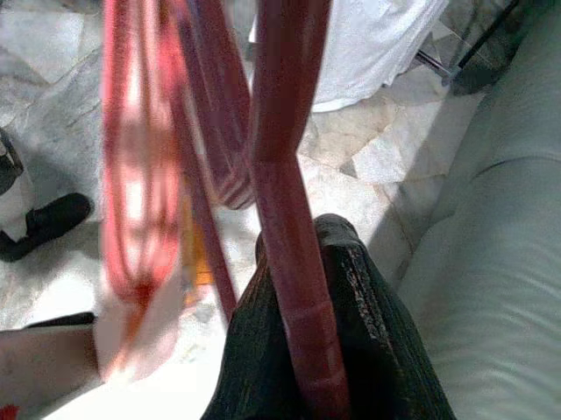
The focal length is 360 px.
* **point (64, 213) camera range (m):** 0.701
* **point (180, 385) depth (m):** 0.678
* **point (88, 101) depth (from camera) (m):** 0.834
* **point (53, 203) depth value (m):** 0.708
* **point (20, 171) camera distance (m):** 0.457
